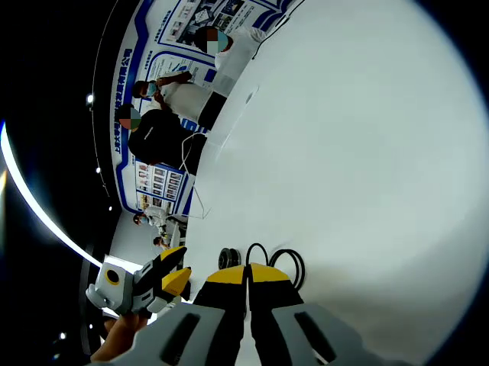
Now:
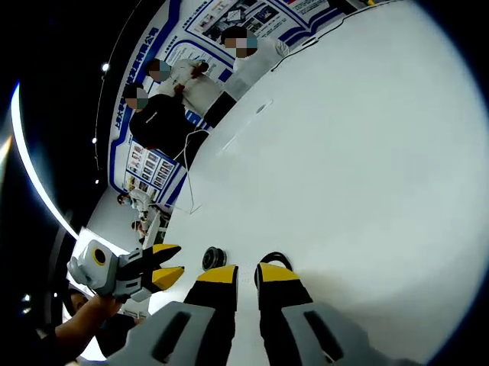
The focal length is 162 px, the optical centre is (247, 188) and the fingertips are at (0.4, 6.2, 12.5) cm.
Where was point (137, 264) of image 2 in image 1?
[149, 276]
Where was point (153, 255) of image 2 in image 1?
[162, 263]
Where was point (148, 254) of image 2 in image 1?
[157, 263]
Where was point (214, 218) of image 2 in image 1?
[223, 218]
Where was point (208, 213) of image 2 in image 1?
[218, 214]
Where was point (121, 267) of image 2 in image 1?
[137, 282]
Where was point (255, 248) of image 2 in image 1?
[266, 244]
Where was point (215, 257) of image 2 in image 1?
[228, 258]
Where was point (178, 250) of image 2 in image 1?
[184, 251]
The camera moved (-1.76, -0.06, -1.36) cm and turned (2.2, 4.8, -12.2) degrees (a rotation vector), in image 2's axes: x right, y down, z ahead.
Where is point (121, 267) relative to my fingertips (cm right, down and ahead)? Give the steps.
Same point in image 1: (137, 282)
Lens distortion: too large to triangulate
Depth: about 17.7 cm
Right of the camera: about -20.1 cm
Down from the camera: about 12.5 cm
From the fingertips = (right, down, depth) - fingertips = (-20.1, 12.5, 17.7) - (0.4, 6.2, 12.5) = (-20.5, 6.3, 5.2) cm
Between the fingers? no
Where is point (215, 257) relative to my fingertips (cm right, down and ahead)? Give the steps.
Same point in image 1: (228, 258)
Lens distortion: small
With the camera's turn undone = (228, 258) rotated by (-2.2, -4.8, 12.2) degrees = (198, 259)
Disparity in x = 198 - 215 = -17 px
Pixels from centre = 198 - 247 = -49 px
Depth = (focal length * move right - pixels from centre * move ahead) / disparity = (162 * (-1.76) - (-49) * (-1.36)) / (-17) = (-285.12 - 66.64) / (-17) = -351.76 / (-17) = 20.7 cm
Right of the camera: about -4.5 cm
Down from the camera: about 9.4 cm
From the fingertips = (right, down, depth) - fingertips = (-4.5, 9.4, 20.7) - (0.4, 6.2, 12.5) = (-4.9, 3.2, 8.2) cm
Between the fingers? no
